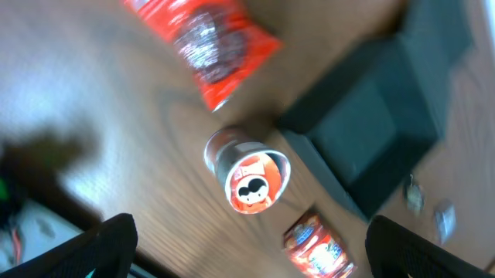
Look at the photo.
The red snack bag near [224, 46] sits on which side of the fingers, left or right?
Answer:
Left
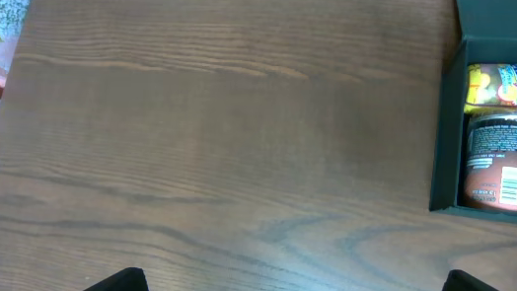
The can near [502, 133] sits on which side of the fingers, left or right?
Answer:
Right
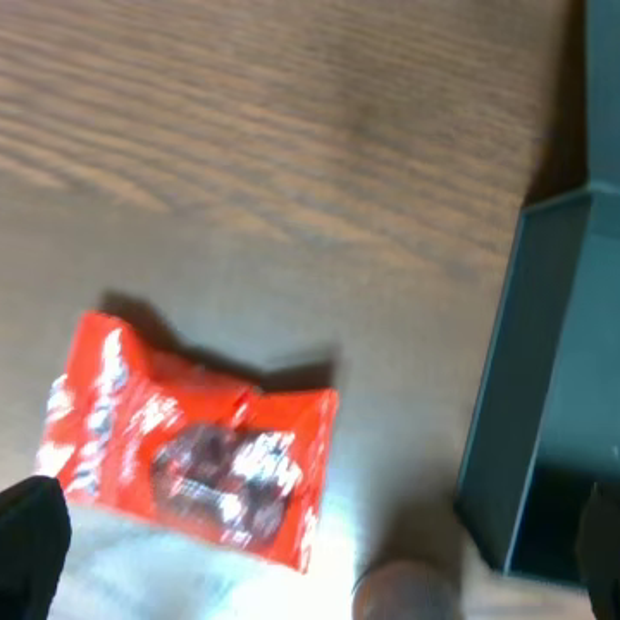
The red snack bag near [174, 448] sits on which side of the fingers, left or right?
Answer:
Left
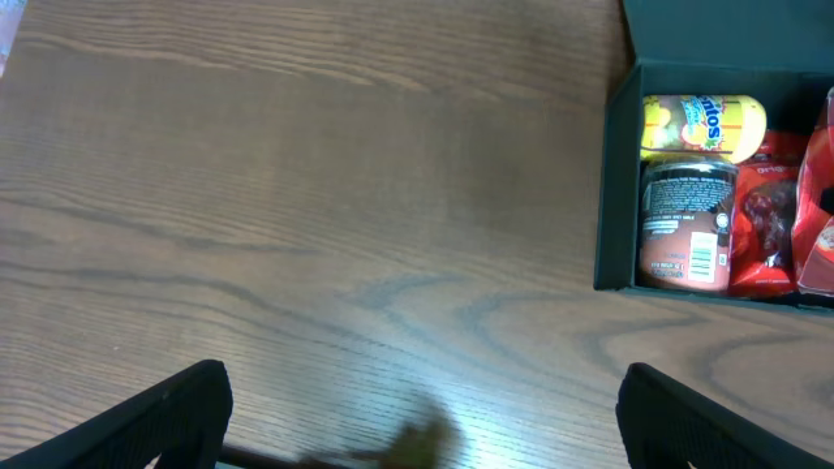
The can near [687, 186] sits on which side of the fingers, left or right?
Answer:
Right
